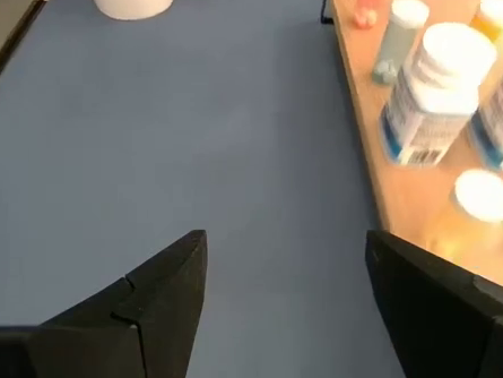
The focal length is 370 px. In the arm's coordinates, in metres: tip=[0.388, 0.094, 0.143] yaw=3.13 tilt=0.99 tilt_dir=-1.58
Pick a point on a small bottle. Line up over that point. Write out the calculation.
Small bottle: at (410, 9)
Where the gripper would land: (277, 357)
Error right in the image: about 0.095 m
Error up in the image: about 0.204 m
Image right, in the arm's axes = (cos(yaw), sin(yaw)) = (cos(3.13), sin(3.13)) = (-1.000, 0.012)
Image up, in the arm's axes = (-sin(yaw), cos(yaw)) = (-0.012, -1.000)
Move = error right * image right + error up * image up = 0.095 * (-1.000, 0.012) + 0.204 * (-0.012, -1.000) = (-0.097, -0.203) m
Target = tip + move = (0.388, 0.094) + (-0.097, -0.203) = (0.291, -0.109) m
Length of the move = sqrt((-0.097)^2 + (-0.203)^2) = 0.225 m
Lined up before the move (within 0.02 m)? 0.225 >= 0.02, so no
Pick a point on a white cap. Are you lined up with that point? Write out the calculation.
White cap: at (483, 192)
Where the gripper would land: (277, 357)
Error right in the image: about 0.096 m
Error up in the image: about 0.052 m
Image right, in the arm's axes = (cos(yaw), sin(yaw)) = (cos(3.13), sin(3.13)) = (-1.000, 0.012)
Image up, in the arm's axes = (-sin(yaw), cos(yaw)) = (-0.012, -1.000)
Move = error right * image right + error up * image up = 0.096 * (-1.000, 0.012) + 0.052 * (-0.012, -1.000) = (-0.097, -0.051) m
Target = tip + move = (0.388, 0.094) + (-0.097, -0.051) = (0.291, 0.043) m
Length of the move = sqrt((-0.097)^2 + (-0.051)^2) = 0.110 m
Lined up (within 0.02 m)? 0.110 >= 0.02, so no
